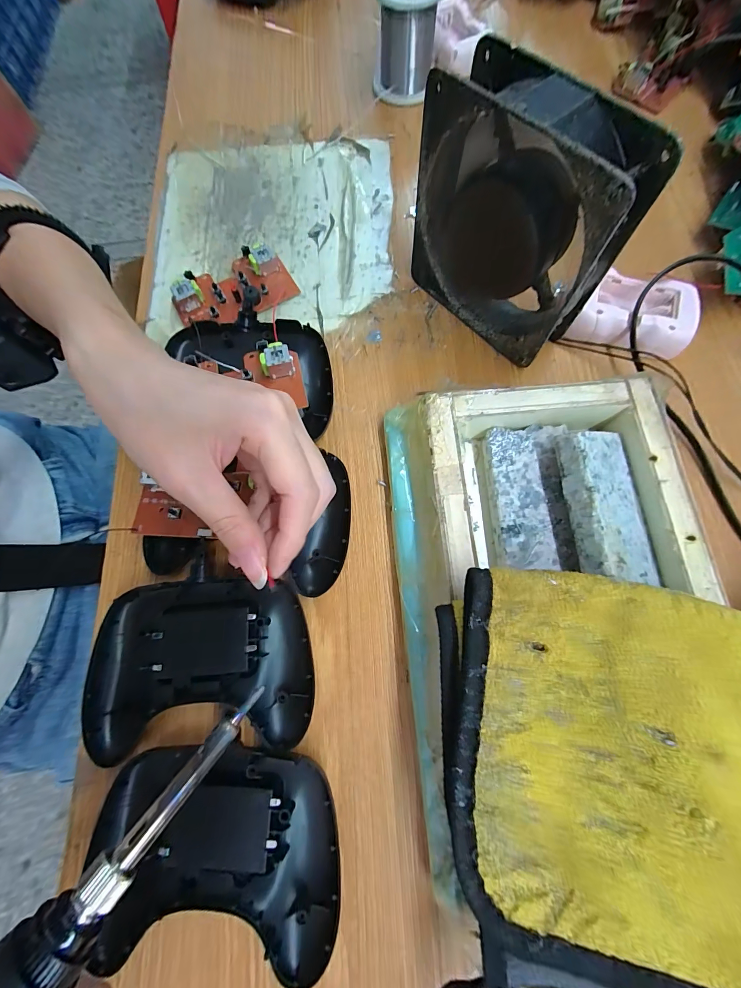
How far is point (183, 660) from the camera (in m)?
0.19
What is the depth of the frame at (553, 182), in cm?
21.3
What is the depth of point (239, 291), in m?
0.27
